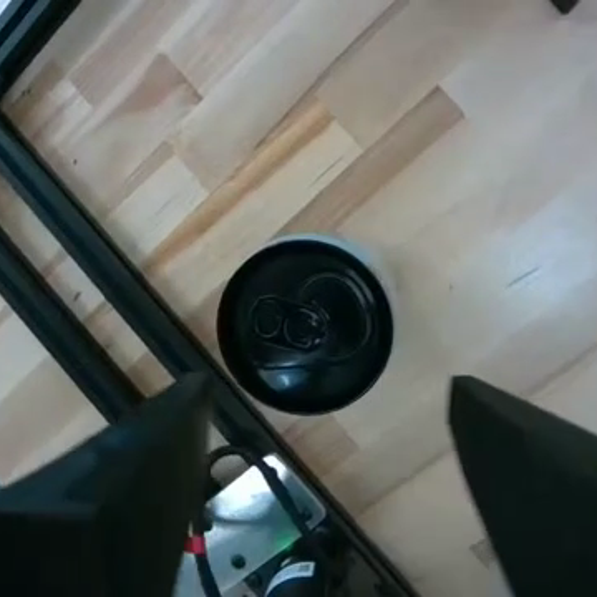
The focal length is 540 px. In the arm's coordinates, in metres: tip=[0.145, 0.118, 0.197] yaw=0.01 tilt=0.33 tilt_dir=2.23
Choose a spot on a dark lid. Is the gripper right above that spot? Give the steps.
Dark lid: at (305, 325)
Spot straight below the gripper: (351, 351)
Error right in the picture ≈ -0.014 m
Error up in the picture ≈ 0.007 m
Picture right, in the arm's axes = (cos(yaw), sin(yaw)) = (cos(0.01), sin(0.01)) = (1.000, 0.010)
Picture up, in the arm's axes = (-sin(yaw), cos(yaw)) = (-0.010, 1.000)
Move = error right × picture right + error up × picture up = -0.014 × (1.000, 0.010) + 0.007 × (-0.010, 1.000) = (-0.014, 0.007) m
Target = tip + move = (0.145, 0.118) + (-0.014, 0.007) = (0.131, 0.125) m
Length of the move = √((-0.014)² + 0.007²) = 0.016 m
Lined up (within 0.02 m)? 0.016 < 0.02, so yes
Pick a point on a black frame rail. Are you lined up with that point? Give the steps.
Black frame rail: at (92, 252)
Spot straight below the gripper: (351, 351)
Error right in the picture ≈ -0.168 m
Error up in the picture ≈ 0.030 m
Picture right, in the arm's axes = (cos(yaw), sin(yaw)) = (cos(0.01), sin(0.01)) = (1.000, 0.010)
Picture up, in the arm's axes = (-sin(yaw), cos(yaw)) = (-0.010, 1.000)
Move = error right × picture right + error up × picture up = -0.168 × (1.000, 0.010) + 0.030 × (-0.010, 1.000) = (-0.168, 0.028) m
Target = tip + move = (0.145, 0.118) + (-0.168, 0.028) = (-0.023, 0.146) m
Length of the move = √((-0.168)² + 0.028²) = 0.170 m
Lined up (within 0.02 m)? 0.170 ≥ 0.02, so no
